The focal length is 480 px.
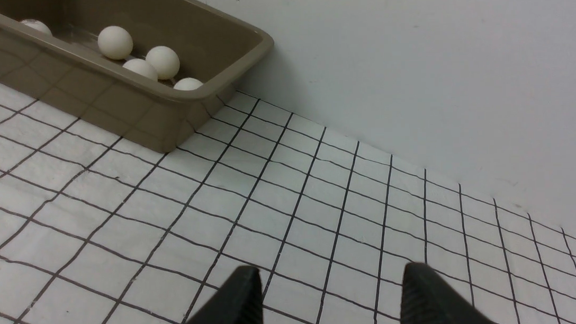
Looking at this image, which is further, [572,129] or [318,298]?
[572,129]

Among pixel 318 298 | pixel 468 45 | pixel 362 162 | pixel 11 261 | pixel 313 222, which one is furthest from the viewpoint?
pixel 362 162

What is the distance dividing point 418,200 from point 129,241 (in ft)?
1.085

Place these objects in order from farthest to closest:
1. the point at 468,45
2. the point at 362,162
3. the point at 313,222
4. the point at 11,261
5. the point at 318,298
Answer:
1. the point at 362,162
2. the point at 468,45
3. the point at 313,222
4. the point at 318,298
5. the point at 11,261

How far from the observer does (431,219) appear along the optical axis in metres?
0.542

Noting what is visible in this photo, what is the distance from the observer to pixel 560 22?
503mm

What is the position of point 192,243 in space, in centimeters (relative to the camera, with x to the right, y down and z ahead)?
(-8.1, 6.9, 41.3)

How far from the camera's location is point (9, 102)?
504 millimetres

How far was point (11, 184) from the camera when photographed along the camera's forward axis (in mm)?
418

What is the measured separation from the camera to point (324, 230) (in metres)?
0.475

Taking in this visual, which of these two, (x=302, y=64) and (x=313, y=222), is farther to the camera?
(x=302, y=64)

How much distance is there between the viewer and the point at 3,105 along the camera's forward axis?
0.499 metres

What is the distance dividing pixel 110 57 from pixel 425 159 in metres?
0.420

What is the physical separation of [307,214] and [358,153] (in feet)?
0.521

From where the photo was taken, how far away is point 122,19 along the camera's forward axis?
637mm

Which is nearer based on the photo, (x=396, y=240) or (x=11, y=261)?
(x=11, y=261)

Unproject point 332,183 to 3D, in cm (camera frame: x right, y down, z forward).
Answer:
(5.0, 2.4, 54.5)

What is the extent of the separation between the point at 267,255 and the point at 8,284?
0.633 feet

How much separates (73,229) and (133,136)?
0.432 ft

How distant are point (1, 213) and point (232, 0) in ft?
1.167

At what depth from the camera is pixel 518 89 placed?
549 millimetres

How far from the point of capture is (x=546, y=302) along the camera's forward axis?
47.9cm

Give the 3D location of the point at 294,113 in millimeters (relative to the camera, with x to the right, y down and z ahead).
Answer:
(8, -65, 650)
